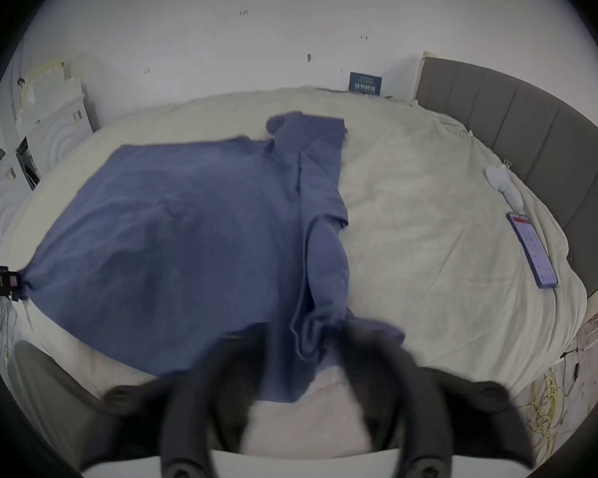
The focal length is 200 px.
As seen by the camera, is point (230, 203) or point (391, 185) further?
point (391, 185)

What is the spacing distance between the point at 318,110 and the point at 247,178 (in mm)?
388

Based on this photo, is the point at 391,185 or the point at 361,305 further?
the point at 391,185

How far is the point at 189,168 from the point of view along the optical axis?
0.287 m

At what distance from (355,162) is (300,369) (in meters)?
0.312

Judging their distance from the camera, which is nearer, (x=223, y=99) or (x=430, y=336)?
(x=430, y=336)

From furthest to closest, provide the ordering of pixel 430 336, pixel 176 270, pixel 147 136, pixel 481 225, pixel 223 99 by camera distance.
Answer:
pixel 223 99
pixel 147 136
pixel 481 225
pixel 176 270
pixel 430 336

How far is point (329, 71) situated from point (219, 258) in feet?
3.623

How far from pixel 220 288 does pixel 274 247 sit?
6.9cm

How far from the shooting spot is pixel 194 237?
0.693 ft

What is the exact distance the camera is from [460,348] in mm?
141

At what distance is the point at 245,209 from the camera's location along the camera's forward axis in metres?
0.232

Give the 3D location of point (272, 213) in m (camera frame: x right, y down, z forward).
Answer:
(-0.030, -0.030, 0.229)

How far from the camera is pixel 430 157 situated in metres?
0.345

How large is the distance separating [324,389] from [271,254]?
5.38 inches

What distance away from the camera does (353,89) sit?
0.861m

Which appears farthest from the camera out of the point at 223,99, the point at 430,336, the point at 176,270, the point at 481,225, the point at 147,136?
the point at 223,99

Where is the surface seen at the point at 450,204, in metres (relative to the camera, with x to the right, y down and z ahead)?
(0.251, -0.057, 0.264)

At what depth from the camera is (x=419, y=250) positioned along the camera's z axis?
0.214 metres

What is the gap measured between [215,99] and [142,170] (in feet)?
2.091

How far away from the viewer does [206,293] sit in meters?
0.177

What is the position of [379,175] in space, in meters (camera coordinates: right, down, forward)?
(0.131, -0.104, 0.299)

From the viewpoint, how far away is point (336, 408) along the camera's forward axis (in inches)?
5.00
